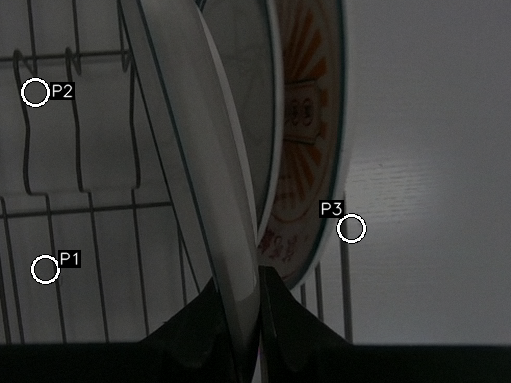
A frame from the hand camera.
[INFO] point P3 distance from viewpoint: 12.8 inches
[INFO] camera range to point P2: 12.0 inches
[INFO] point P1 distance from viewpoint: 12.2 inches
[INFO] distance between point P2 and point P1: 5.2 inches
